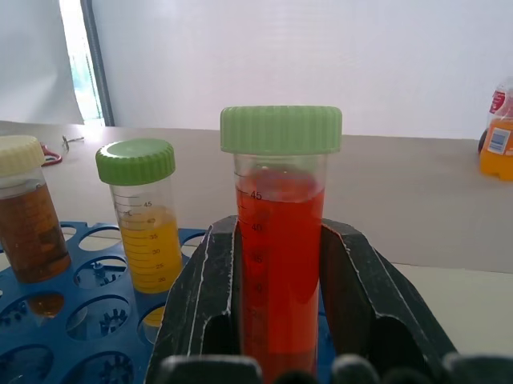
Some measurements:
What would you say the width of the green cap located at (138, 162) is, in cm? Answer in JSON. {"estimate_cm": 3.3}
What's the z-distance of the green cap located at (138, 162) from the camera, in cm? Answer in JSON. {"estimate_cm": 13.5}
